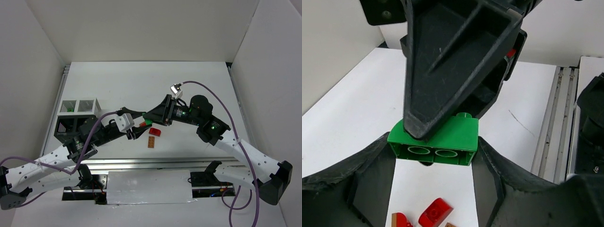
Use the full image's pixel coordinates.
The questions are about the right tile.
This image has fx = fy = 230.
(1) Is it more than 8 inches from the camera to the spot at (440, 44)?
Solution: no
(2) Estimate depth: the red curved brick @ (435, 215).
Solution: 16.4 inches
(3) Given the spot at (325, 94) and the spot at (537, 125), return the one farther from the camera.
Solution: the spot at (325, 94)
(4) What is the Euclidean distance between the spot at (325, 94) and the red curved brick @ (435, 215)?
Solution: 23.8 inches
